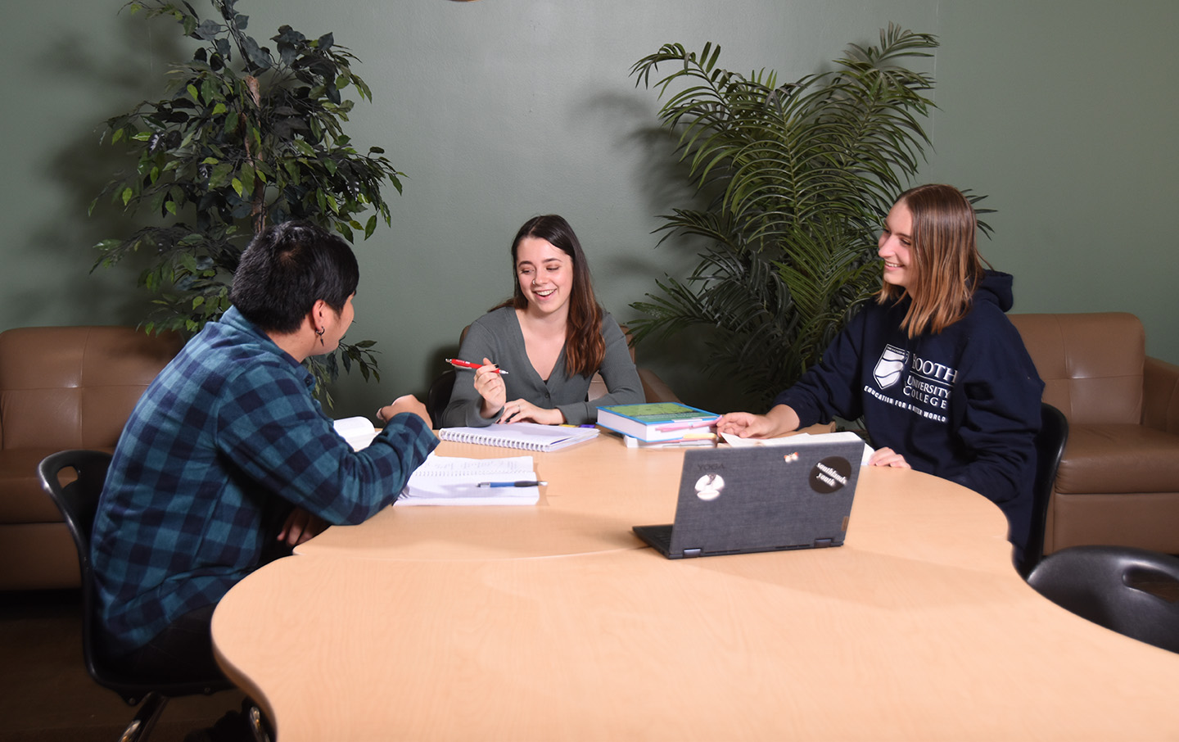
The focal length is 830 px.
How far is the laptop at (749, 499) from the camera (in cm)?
125.8
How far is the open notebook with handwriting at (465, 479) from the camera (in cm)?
161.1
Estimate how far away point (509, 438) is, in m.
2.041
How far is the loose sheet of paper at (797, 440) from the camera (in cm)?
191.1
